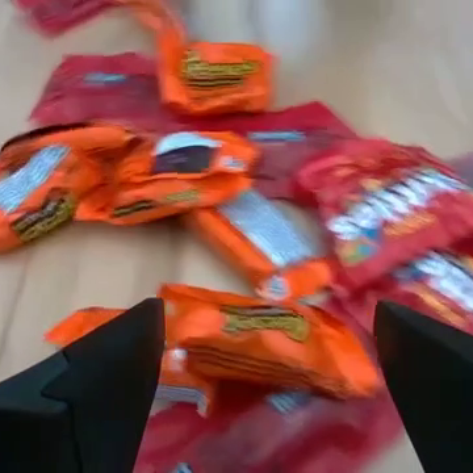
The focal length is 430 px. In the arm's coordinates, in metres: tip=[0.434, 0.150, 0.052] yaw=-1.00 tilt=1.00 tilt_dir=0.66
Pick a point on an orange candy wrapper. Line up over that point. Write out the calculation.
Orange candy wrapper: pixel (280, 346)
Where the gripper would land: (279, 357)
Gap right in the image: about 0.001 m
Gap up in the image: about 0.004 m
Image right, in the arm's axes = (cos(yaw), sin(yaw)) = (cos(-1.00), sin(-1.00)) = (0.540, -0.841)
Image up, in the arm's axes = (-sin(yaw), cos(yaw)) = (0.841, 0.540)
Move = gap right * image right + gap up * image up = 0.001 * (0.540, -0.841) + 0.004 * (0.841, 0.540) = (0.004, 0.001) m
Target = tip + move = (0.434, 0.150) + (0.004, 0.001) = (0.438, 0.151) m
Distance to move = sqrt(0.004^2 + 0.001^2) = 0.004 m
Lined up before moving (within 0.02 m)? 0.004 < 0.02, so yes
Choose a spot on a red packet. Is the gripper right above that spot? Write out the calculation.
Red packet: pixel (401, 210)
Where the gripper would land: (279, 357)
Gap right in the image: about 0.050 m
Gap up in the image: about 0.054 m
Image right, in the arm's axes = (cos(yaw), sin(yaw)) = (cos(-1.00), sin(-1.00)) = (0.540, -0.841)
Image up, in the arm's axes = (-sin(yaw), cos(yaw)) = (0.841, 0.540)
Move = gap right * image right + gap up * image up = 0.050 * (0.540, -0.841) + 0.054 * (0.841, 0.540) = (0.072, -0.013) m
Target = tip + move = (0.434, 0.150) + (0.072, -0.013) = (0.506, 0.137) m
Distance to move = sqrt(0.072^2 + (-0.013)^2) = 0.073 m
Lined up (within 0.02 m)? 0.073 >= 0.02, so no
